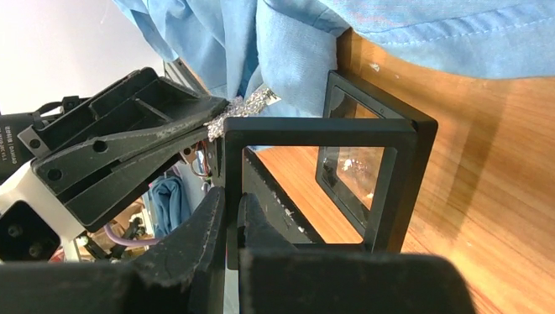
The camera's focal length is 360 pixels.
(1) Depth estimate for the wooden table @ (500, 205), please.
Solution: 0.137m
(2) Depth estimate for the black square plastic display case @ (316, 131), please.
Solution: 0.129m
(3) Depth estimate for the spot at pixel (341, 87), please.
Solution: 0.182m
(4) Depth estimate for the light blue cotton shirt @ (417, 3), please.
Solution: 0.126m
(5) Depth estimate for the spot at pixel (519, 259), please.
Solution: 0.135m
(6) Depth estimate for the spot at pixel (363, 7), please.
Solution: 0.138m
